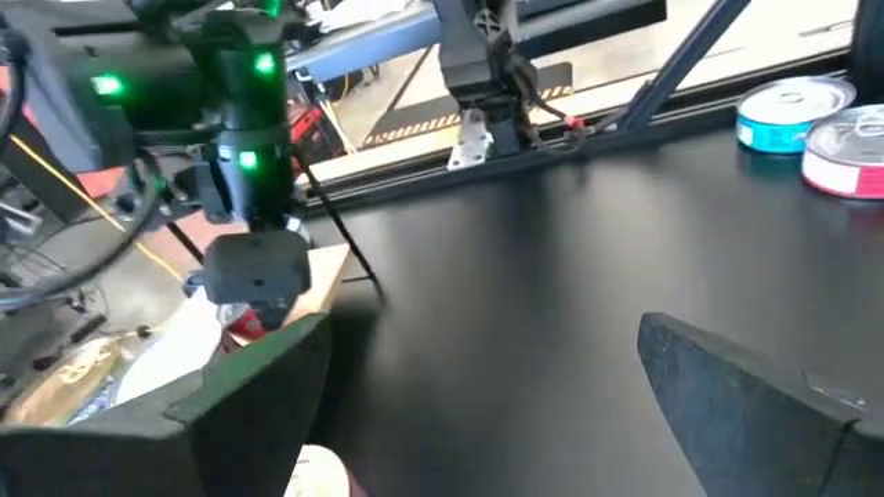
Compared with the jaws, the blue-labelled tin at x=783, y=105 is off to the right.
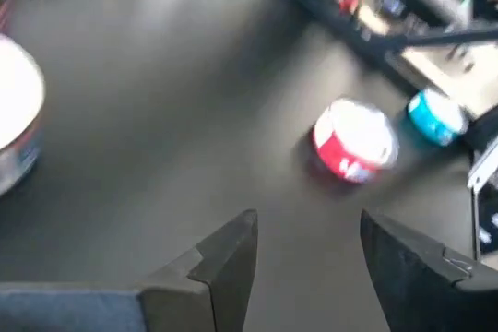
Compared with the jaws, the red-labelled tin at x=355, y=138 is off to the right.
